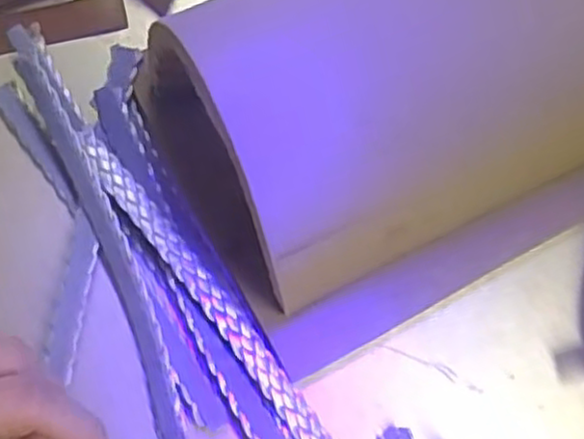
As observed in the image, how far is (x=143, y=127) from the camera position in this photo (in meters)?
0.32

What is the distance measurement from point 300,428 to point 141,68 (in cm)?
16.8

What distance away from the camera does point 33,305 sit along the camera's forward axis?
0.30 m

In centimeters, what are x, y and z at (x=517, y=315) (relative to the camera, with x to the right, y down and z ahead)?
(9.7, 4.1, 31.8)

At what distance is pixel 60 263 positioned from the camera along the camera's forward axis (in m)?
0.30

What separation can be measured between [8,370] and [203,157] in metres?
0.13

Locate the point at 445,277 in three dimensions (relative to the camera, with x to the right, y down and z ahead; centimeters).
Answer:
(6.4, 2.4, 30.9)

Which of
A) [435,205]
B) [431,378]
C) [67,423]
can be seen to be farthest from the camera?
[431,378]

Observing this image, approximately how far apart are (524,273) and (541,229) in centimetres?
2.1

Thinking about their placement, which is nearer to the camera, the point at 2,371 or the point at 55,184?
the point at 2,371

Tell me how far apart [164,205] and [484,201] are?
0.439ft

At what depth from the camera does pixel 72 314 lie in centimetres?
29.5

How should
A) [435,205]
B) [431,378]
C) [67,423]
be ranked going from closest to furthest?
[67,423], [435,205], [431,378]

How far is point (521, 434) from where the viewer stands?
307 mm

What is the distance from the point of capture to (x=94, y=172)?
0.987 feet

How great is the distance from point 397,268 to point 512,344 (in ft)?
0.20

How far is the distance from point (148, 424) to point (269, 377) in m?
0.05

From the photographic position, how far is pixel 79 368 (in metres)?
0.29

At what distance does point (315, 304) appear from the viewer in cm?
30.0

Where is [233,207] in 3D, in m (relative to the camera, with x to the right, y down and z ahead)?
(-0.025, -0.005, 0.313)

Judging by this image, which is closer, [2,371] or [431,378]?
[2,371]

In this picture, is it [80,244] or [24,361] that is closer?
[24,361]

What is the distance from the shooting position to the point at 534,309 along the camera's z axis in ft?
1.05
